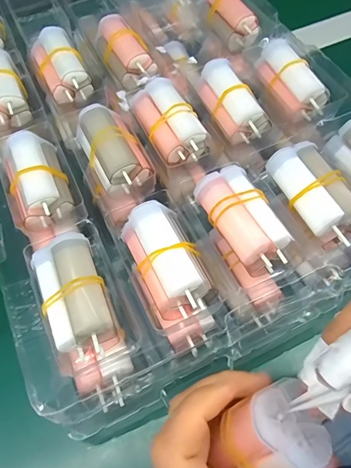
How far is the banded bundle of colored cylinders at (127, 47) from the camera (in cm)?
32.2
